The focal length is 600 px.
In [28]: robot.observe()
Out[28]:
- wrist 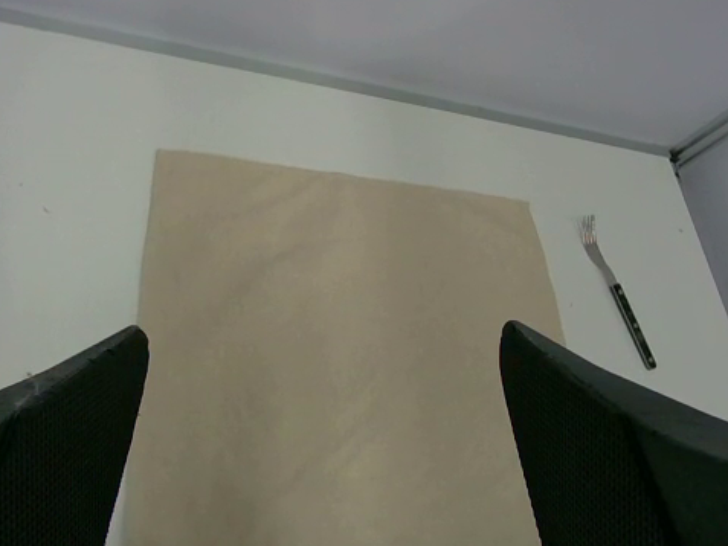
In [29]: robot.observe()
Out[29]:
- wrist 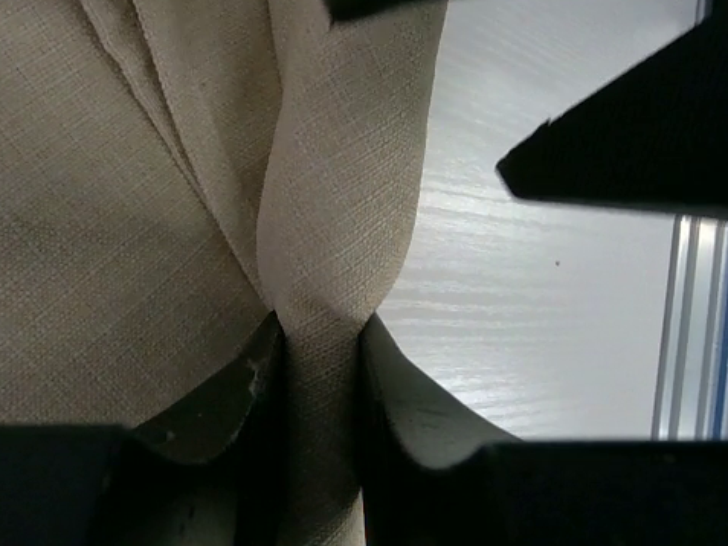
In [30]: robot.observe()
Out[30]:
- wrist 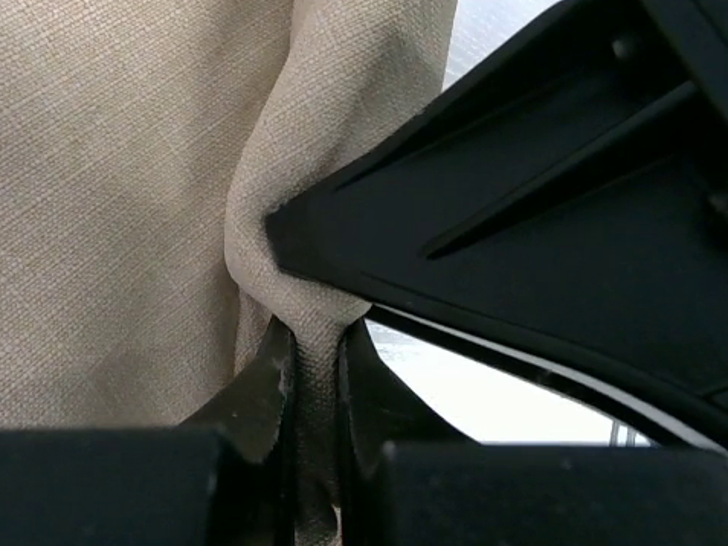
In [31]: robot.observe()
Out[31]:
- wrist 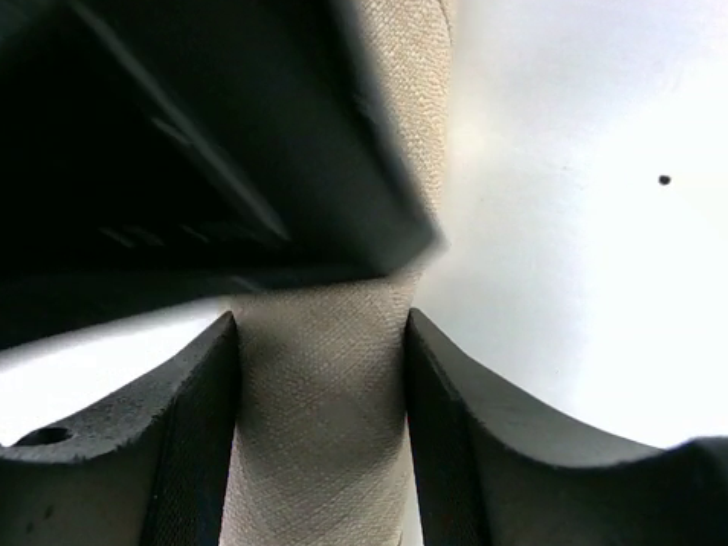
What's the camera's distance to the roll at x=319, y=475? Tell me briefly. The depth is 5.3 inches.
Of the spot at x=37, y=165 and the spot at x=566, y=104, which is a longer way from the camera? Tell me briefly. the spot at x=566, y=104
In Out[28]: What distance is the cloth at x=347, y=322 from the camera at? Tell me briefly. Its depth is about 25.1 inches.
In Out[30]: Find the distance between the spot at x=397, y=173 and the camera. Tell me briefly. About 4.5 inches.
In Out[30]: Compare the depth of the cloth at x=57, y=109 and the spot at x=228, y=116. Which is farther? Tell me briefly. The spot at x=228, y=116 is deeper.
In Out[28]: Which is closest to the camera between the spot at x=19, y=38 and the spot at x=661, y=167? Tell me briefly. The spot at x=19, y=38.
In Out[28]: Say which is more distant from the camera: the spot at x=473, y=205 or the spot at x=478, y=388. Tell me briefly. The spot at x=473, y=205 sits farther back.
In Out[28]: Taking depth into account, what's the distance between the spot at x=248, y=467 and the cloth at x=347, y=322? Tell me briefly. Straight line: 7.1 inches.
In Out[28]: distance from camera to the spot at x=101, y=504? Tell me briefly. It's 4.6 inches away.
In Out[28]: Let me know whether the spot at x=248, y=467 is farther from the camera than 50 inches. No.
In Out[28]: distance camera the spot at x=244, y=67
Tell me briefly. Roughly 28.5 inches.
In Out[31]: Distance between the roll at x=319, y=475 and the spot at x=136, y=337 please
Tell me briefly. Straight line: 3.3 inches.
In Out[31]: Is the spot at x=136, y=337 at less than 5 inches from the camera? No.
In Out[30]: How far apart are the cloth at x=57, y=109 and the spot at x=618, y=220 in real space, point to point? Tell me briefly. Around 4.2 inches, point to point.
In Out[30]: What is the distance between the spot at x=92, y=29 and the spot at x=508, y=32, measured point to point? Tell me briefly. 5.8 inches or so.
